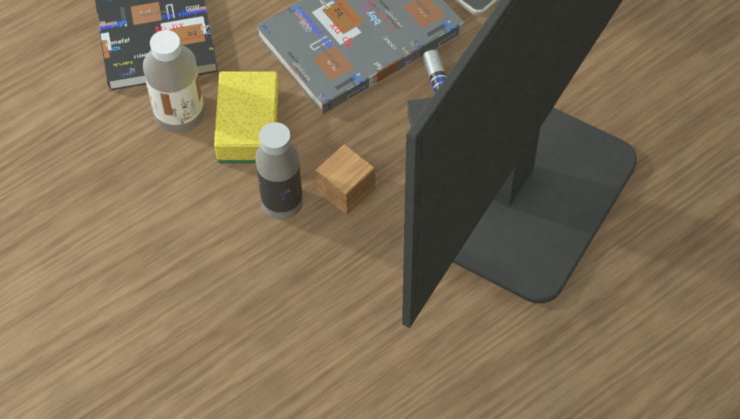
### Depth-wise, the block near (346, 179) or point (555, 3): which comes first?
Options: point (555, 3) | the block near (346, 179)
point (555, 3)

### Could you estimate how far point (591, 63) is from the camera?
Options: 45 centimeters | 87 centimeters | 167 centimeters
167 centimeters

### The sponge near (243, 113) — depth?
Options: 87 centimeters | 48 centimeters | 293 centimeters | 160 centimeters
160 centimeters

### Tell me the distance from the viewpoint to point (195, 68).
Options: 157 centimeters | 272 centimeters | 91 centimeters
157 centimeters

### depth from camera for the bottle near (173, 83)
Options: 67 centimeters | 44 centimeters | 155 centimeters | 102 centimeters
155 centimeters

### Where along the depth axis is point (447, 281), counting from the camera?
Options: 153 centimeters | 79 centimeters
153 centimeters

